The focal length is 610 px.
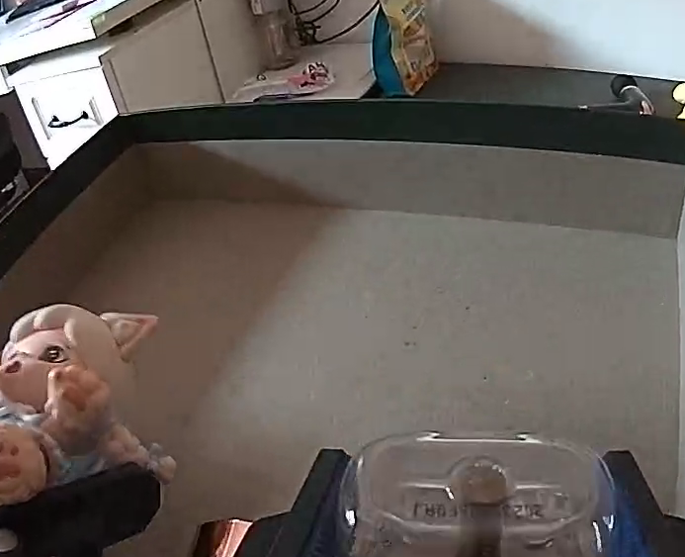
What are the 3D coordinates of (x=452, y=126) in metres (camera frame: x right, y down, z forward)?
(0.041, -0.059, 0.229)

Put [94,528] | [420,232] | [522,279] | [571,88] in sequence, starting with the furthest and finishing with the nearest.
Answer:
[571,88] → [420,232] → [522,279] → [94,528]

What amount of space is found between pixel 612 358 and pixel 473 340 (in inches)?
1.83

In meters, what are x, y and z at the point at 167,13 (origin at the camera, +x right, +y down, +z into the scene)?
(-0.329, -0.465, 0.986)

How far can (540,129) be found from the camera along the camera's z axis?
0.214 meters

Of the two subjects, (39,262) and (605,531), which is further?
(39,262)

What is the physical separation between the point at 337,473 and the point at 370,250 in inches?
6.00

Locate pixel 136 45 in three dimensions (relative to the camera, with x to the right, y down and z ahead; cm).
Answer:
(-36.3, -39.0, 94.3)

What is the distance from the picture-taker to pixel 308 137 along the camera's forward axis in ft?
0.848

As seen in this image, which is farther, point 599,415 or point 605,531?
point 599,415

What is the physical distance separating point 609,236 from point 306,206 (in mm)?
134

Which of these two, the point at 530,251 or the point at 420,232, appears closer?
the point at 530,251

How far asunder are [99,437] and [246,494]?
0.183ft

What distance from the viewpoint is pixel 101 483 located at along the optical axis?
0.398ft

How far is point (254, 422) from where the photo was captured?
19.3 cm

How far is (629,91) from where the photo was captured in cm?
91.5

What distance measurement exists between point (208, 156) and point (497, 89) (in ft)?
2.911

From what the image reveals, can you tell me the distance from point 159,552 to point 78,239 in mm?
166

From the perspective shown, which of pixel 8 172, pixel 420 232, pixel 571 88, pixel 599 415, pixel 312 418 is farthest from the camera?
pixel 8 172

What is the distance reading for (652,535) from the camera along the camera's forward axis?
72 millimetres

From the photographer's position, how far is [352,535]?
95 mm

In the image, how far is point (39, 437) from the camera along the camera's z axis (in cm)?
12.2

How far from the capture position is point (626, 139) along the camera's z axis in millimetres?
201
